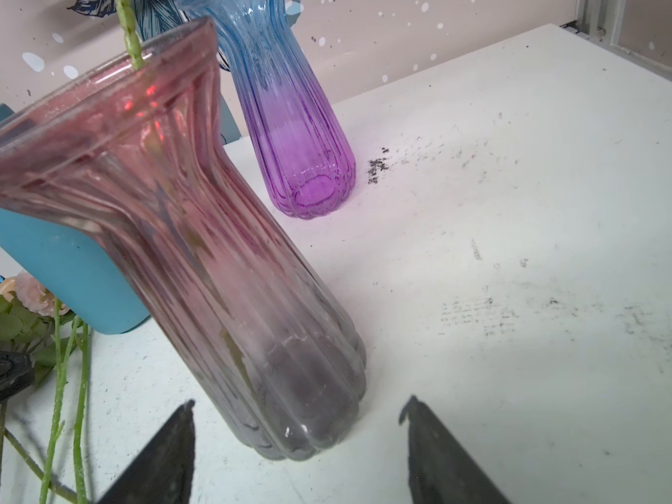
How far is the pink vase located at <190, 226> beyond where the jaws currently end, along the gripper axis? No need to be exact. About 47 millimetres
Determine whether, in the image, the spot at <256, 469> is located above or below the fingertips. Below
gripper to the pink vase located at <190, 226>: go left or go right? Left
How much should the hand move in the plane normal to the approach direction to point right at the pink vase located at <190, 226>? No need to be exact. 39 millimetres left and 34 millimetres up
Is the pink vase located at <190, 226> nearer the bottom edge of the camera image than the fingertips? No
